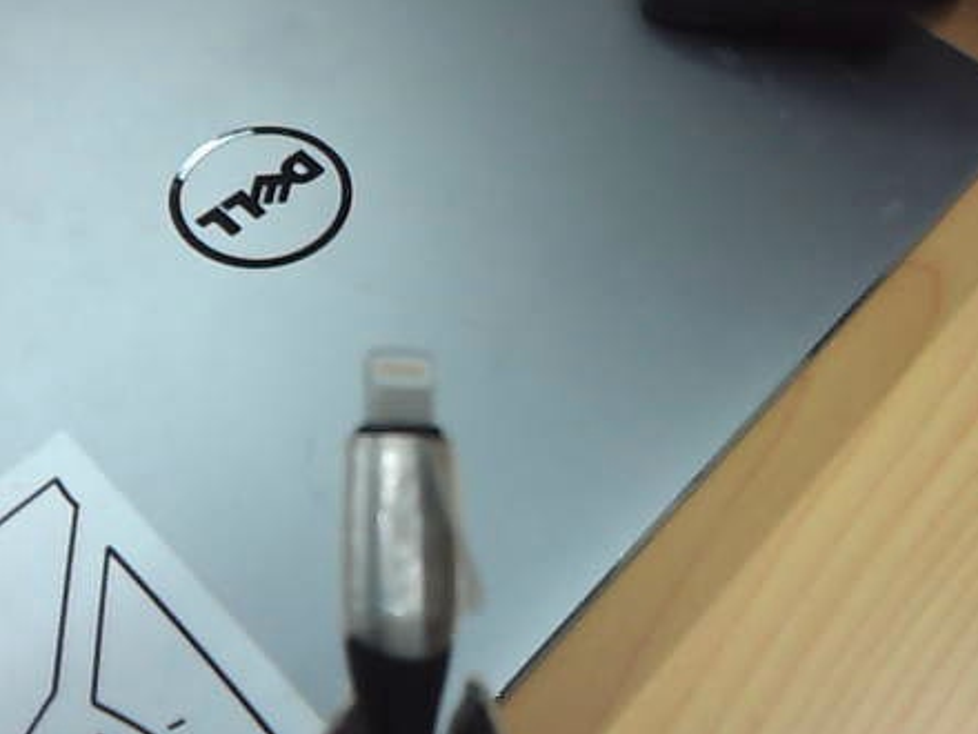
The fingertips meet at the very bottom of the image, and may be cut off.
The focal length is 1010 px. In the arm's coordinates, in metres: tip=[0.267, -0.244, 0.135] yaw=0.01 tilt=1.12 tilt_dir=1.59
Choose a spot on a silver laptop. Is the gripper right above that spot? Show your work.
Silver laptop: at (321, 90)
Going straight down, the gripper lands at: (416, 720)
Offset right in the image ≈ -0.040 m
Offset up in the image ≈ 0.161 m
Image right, in the arm's axes = (cos(yaw), sin(yaw)) = (cos(0.01), sin(0.01)) = (1.000, 0.010)
Image up, in the arm's axes = (-sin(yaw), cos(yaw)) = (-0.010, 1.000)
Move = offset right · image right + offset up · image up = -0.040 · (1.000, 0.010) + 0.161 · (-0.010, 1.000) = (-0.042, 0.161) m
Target = tip + move = (0.267, -0.244) + (-0.042, 0.161) = (0.225, -0.083) m
Length of the move = √((-0.042)² + 0.161²) = 0.166 m
Lined up (within 0.02 m)? 0.166 ≥ 0.02, so no
